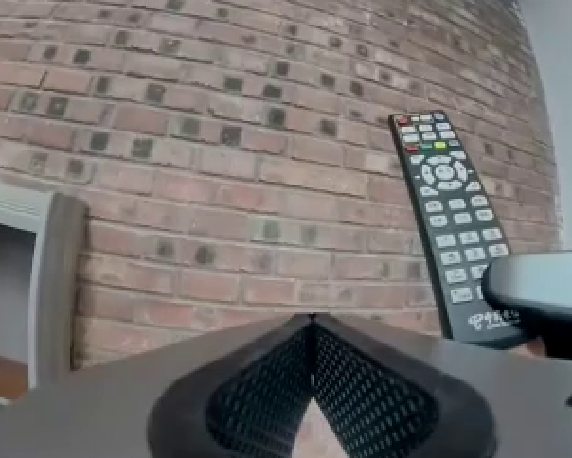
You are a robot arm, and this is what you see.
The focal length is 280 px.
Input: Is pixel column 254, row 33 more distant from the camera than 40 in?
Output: No.
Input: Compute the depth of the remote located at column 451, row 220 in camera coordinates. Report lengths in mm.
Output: Around 143 mm.
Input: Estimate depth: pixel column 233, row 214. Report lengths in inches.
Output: Around 20.6 in.
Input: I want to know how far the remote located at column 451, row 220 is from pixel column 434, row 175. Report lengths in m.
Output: Around 0.034 m.
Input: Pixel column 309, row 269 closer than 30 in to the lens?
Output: Yes.
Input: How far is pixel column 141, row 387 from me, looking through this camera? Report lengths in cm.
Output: Around 6.8 cm.
